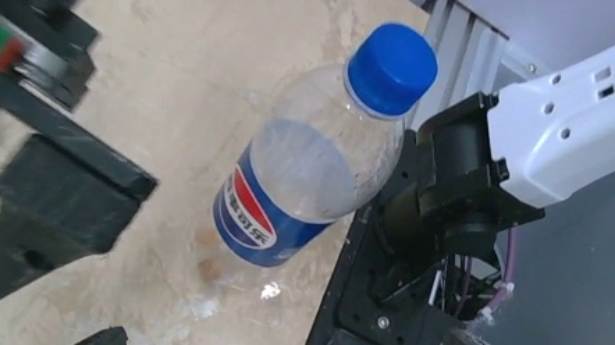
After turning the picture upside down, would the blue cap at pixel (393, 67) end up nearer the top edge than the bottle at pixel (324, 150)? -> No.
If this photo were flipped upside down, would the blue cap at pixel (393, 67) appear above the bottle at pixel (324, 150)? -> No.
